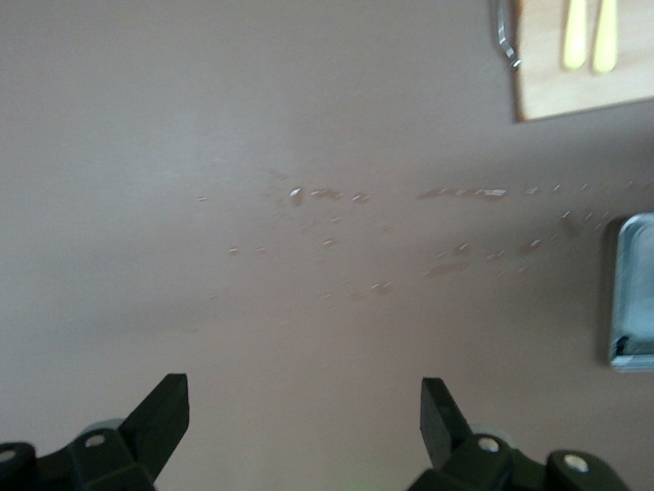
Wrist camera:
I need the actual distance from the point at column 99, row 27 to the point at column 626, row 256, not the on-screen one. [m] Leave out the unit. 0.693
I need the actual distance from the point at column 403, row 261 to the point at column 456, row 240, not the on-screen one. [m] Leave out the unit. 0.073
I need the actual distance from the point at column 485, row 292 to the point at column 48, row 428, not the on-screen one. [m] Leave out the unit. 0.694
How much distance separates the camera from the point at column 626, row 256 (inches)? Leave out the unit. 18.5
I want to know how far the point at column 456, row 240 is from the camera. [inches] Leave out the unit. 20.1
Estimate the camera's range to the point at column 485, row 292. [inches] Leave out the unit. 20.6
